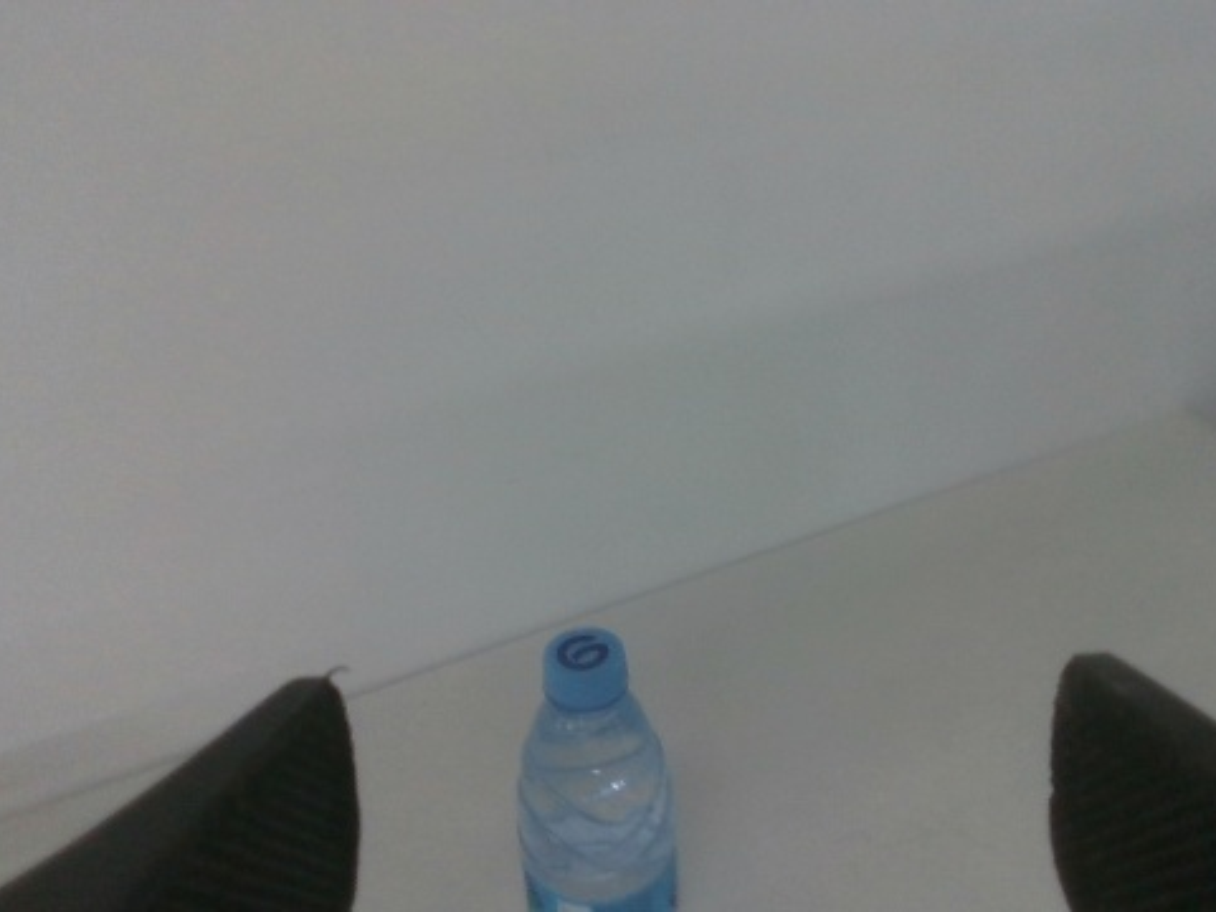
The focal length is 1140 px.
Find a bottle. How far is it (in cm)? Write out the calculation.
Pixel: (596, 784)
Edges: (523, 770), (667, 770)
Size in pixels = 667 − 523 = 144 px
Real size ≈ 5.9 cm
Depth = focal length × real size / size in pixels = 1140 × 5.9 / 144 = 46.7 cm
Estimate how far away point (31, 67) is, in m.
0.440
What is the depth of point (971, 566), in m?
0.739
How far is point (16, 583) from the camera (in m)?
0.537
